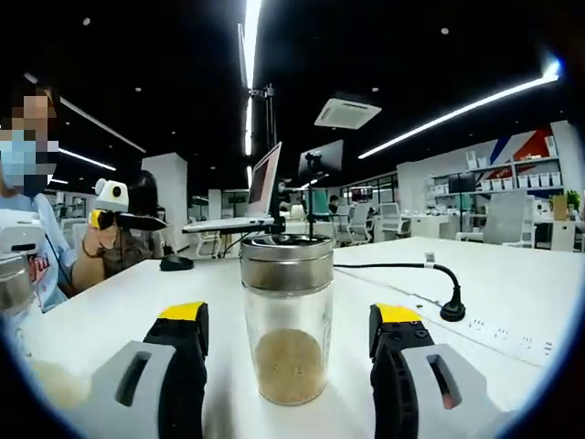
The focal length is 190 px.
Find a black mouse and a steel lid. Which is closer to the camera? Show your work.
Black mouse: at (174, 262), depth ~ 44.0 cm
Steel lid: at (269, 247), depth ~ 8.9 cm
Compare the depths: 8.9 < 44.0
Closer: steel lid
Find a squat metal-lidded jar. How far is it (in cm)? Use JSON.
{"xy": [287, 269], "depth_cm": 8.6}
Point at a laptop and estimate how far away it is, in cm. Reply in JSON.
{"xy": [265, 192], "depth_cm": 61.4}
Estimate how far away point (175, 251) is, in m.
3.94
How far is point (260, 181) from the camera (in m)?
0.71
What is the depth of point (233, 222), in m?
0.56
